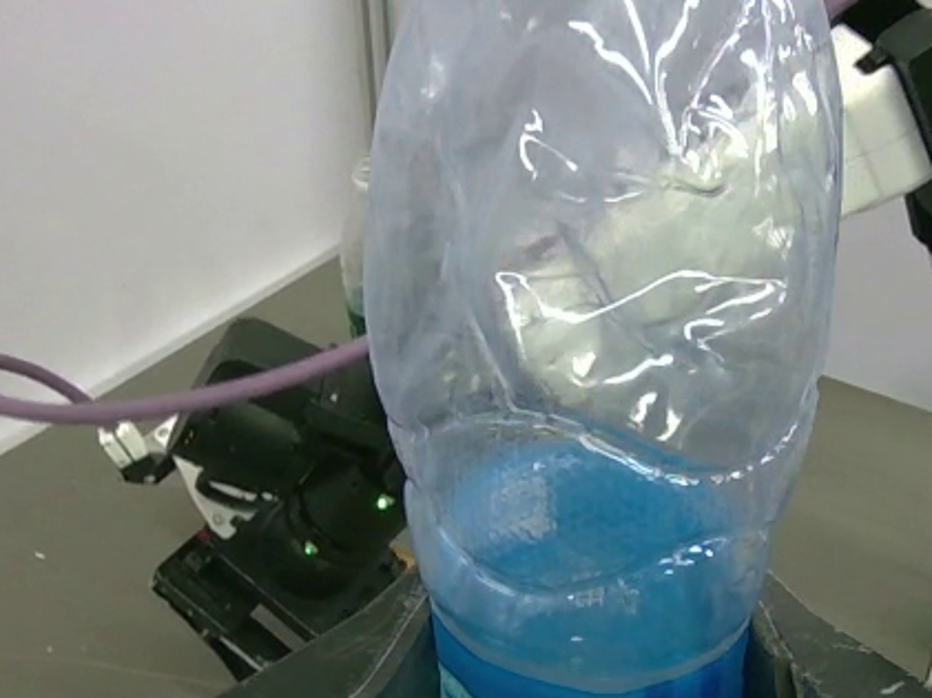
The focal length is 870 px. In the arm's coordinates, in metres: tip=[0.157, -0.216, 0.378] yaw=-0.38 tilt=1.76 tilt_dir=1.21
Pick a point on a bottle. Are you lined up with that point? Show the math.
Bottle: at (605, 216)
Spot straight below the gripper: (590, 562)
Offset right in the image ≈ -0.002 m
Offset up in the image ≈ -0.021 m (measured parallel to the ground, though from here the point appears above the landing spot)
Image right, in the arm's axes = (cos(yaw), sin(yaw)) = (cos(-0.38), sin(-0.38)) = (0.929, -0.371)
Image up, in the arm's axes = (-sin(yaw), cos(yaw)) = (0.371, 0.929)
Move = offset right × image right + offset up × image up = -0.002 × (0.929, -0.371) + (-0.021) × (0.371, 0.929) = (-0.010, -0.019) m
New position = tip + move = (0.157, -0.216) + (-0.010, -0.019) = (0.147, -0.235) m
Length of the move = √((-0.010)² + (-0.019)²) = 0.021 m
Lined up (within 0.02 m)? 0.021 ≥ 0.02, so no
